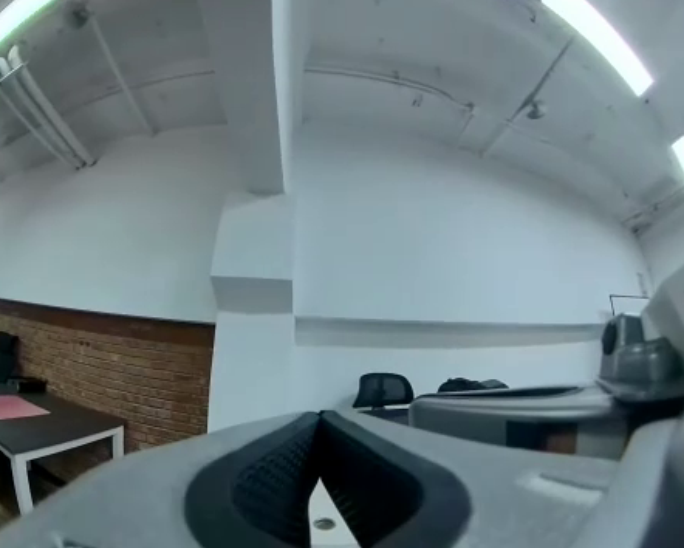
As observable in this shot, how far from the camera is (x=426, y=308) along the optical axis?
52.02 inches

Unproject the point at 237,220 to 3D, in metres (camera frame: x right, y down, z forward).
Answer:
(-0.533, -0.286, 1.134)

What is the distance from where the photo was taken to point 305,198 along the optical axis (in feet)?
4.82

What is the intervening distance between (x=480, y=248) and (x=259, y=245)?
1.47 m

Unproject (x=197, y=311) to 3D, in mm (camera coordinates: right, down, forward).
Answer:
(-788, 194, 1122)

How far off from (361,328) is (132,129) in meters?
2.60

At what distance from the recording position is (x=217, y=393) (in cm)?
94.5

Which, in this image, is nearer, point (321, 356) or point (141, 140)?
point (321, 356)

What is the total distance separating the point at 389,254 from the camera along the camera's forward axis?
141.6cm

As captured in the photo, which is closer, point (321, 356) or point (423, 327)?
point (321, 356)

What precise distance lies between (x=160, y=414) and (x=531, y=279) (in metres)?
2.72

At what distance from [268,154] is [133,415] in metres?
1.67

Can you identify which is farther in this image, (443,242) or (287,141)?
(443,242)

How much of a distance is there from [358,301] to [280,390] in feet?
2.03

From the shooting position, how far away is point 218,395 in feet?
3.10

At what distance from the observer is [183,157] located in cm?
149.7

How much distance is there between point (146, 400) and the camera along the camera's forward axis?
988 mm

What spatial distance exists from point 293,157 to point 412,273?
1150 mm

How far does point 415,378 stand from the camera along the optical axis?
4.318ft

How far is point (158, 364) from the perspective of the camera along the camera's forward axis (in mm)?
1085

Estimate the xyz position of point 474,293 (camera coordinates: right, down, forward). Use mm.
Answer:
(858, 110, 1422)
